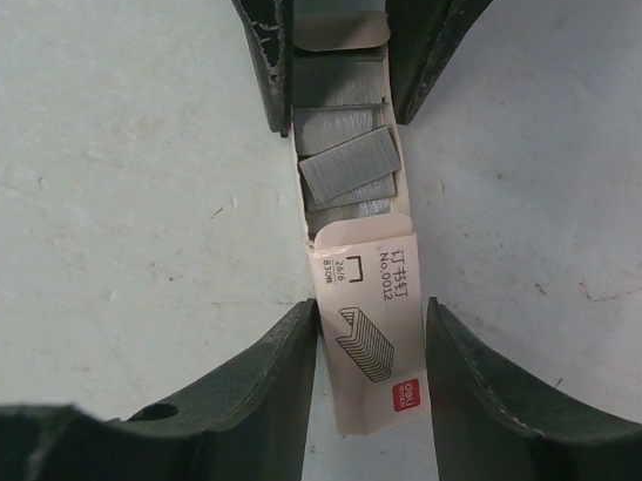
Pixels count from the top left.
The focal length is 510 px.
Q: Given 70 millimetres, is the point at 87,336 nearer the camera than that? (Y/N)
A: N
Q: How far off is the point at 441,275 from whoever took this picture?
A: 160 millimetres
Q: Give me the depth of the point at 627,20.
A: 159 millimetres
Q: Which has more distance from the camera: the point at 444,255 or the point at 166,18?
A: the point at 444,255
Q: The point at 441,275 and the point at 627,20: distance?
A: 105 millimetres
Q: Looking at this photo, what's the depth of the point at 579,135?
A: 162 millimetres
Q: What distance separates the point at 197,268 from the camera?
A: 147 millimetres
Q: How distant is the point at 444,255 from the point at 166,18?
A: 103 millimetres
